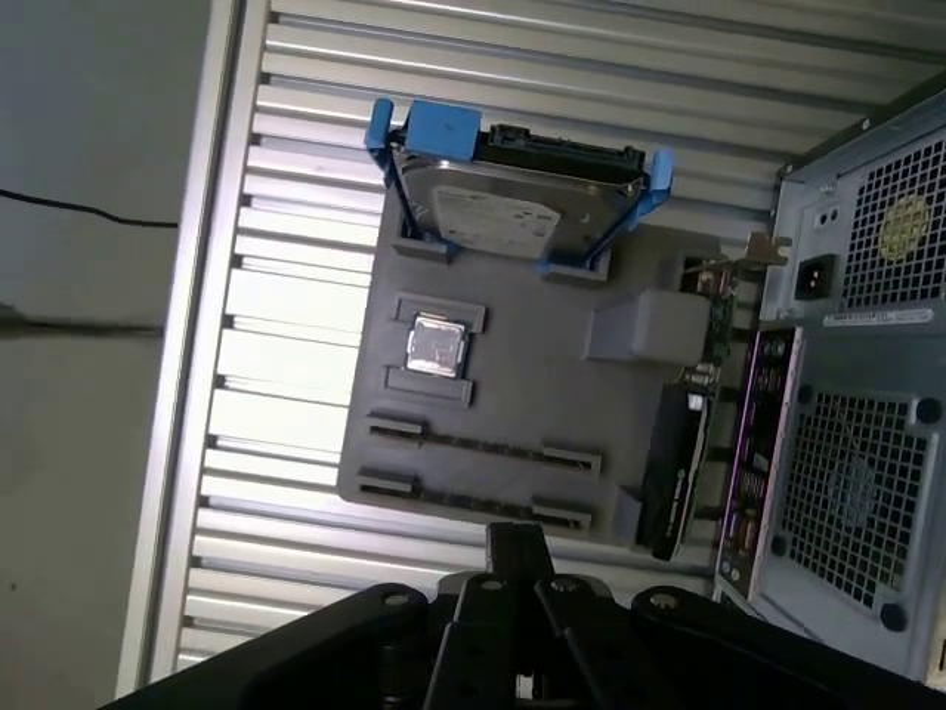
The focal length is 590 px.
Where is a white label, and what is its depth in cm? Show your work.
Pixel: (475, 221)
Opposite edges: (435, 213), (551, 234)
Size in pixels = sqrt((551 - 435)^2 + (234 - 213)^2) = 118 px
Physical size: about 5.9 cm
Distance = focal length * physical size / size in pixels = 590 * 5.9 / 118 = 29.5 cm
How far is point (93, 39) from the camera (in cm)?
114.4
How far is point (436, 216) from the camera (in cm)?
29.9
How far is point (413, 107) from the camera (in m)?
0.217
